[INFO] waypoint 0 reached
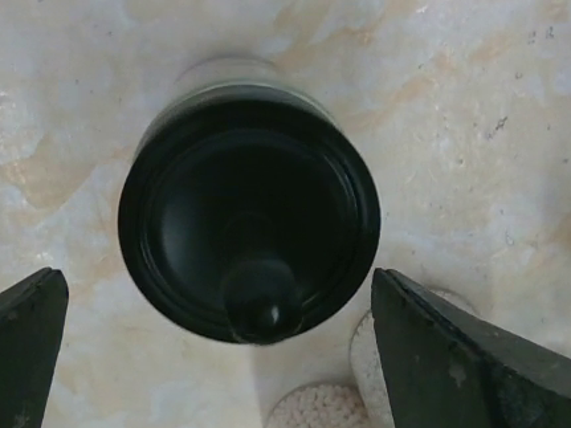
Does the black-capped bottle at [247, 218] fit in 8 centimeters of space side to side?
yes
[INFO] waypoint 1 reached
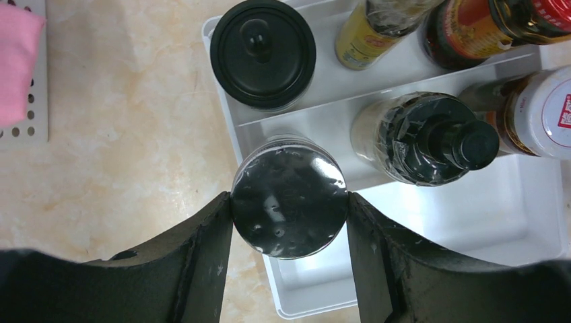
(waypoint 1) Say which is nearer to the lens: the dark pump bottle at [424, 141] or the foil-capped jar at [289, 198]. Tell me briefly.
Pretty sure it's the foil-capped jar.
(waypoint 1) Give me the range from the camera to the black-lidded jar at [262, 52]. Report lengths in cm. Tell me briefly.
Roughly 13.5 centimeters.
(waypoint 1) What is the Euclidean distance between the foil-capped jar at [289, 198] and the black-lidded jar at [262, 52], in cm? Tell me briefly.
I get 6.9 centimeters.
